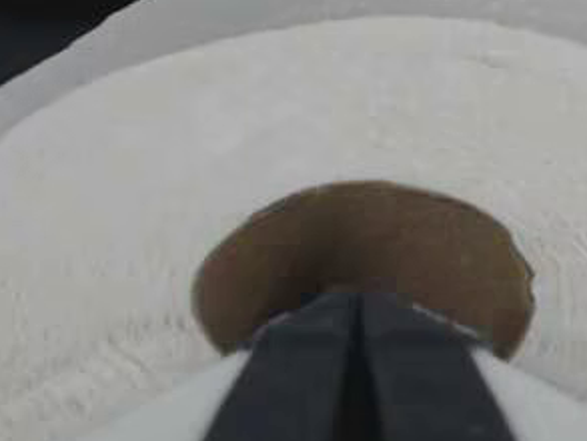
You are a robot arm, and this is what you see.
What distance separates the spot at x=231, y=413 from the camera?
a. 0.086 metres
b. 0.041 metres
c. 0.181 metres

a

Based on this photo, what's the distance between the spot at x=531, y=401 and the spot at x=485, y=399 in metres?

0.003 metres

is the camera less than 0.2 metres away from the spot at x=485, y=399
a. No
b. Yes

b

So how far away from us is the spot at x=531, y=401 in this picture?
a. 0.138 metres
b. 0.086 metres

b

